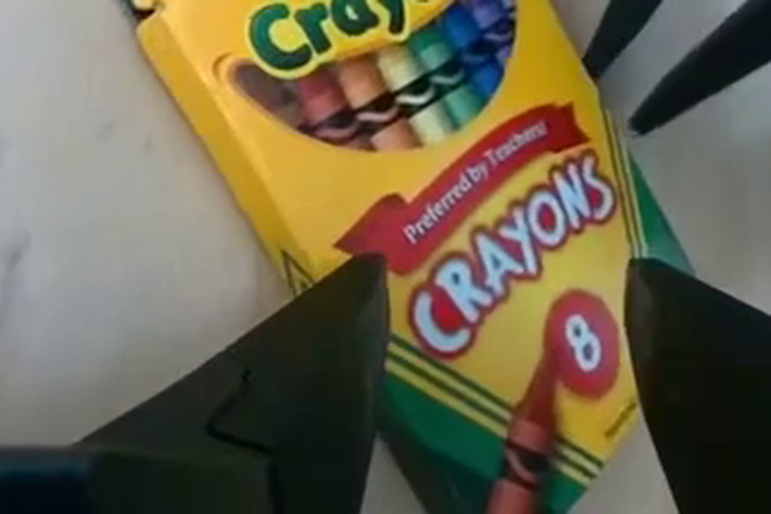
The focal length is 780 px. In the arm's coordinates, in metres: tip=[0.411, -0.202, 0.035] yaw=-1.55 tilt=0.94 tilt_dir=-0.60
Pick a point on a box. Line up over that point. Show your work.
Box: pixel (423, 169)
Spot straight below the gripper: (446, 301)
Error right in the picture ≈ -0.005 m
Error up in the picture ≈ 0.020 m
Picture right, in the arm's axes = (cos(yaw), sin(yaw)) = (cos(-1.55), sin(-1.55)) = (0.021, -1.000)
Picture up, in the arm's axes = (-sin(yaw), cos(yaw)) = (1.000, 0.021)
Move = error right × picture right + error up × picture up = -0.005 × (0.021, -1.000) + 0.020 × (1.000, 0.021) = (0.020, 0.005) m
Target = tip + move = (0.411, -0.202) + (0.020, 0.005) = (0.431, -0.197) m
Length of the move = √(0.020² + 0.005²) = 0.021 m
Lined up before moving (within 0.02 m)? 0.021 ≥ 0.02, so no
